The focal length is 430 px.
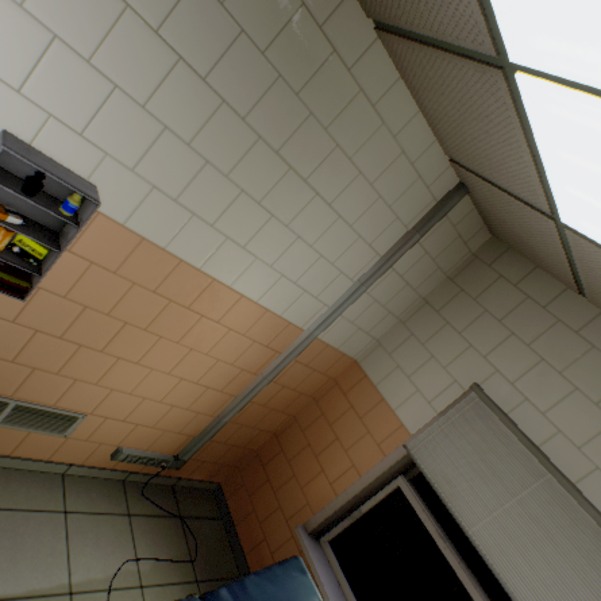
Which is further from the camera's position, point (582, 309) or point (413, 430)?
point (413, 430)

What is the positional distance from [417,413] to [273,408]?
1.16m

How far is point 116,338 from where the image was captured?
2436 millimetres

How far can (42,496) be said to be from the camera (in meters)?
2.71

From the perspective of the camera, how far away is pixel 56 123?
5.40 feet

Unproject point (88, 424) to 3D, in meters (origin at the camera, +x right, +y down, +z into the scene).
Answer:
(-1.42, 0.83, 2.77)

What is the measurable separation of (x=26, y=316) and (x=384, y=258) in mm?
2188

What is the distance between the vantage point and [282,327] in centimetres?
303

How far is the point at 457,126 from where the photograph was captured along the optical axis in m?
2.18

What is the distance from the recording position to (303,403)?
3.79 meters

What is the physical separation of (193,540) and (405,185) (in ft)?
10.2

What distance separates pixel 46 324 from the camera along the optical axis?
2.17m

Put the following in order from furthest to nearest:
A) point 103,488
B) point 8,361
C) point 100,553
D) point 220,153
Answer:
1. point 103,488
2. point 100,553
3. point 8,361
4. point 220,153

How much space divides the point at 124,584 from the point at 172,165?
8.65ft

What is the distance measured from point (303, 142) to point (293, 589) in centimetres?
243

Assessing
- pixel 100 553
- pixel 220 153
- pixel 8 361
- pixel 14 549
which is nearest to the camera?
pixel 220 153

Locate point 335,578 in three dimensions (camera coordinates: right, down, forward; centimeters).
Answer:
(25, 205, 320)

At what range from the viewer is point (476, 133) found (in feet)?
6.80

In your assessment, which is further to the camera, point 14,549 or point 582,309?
point 582,309

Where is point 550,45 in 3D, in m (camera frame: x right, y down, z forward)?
(0.66, -0.69, 1.22)

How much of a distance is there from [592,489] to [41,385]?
317cm

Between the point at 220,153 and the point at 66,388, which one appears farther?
the point at 66,388

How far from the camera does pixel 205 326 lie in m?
2.69
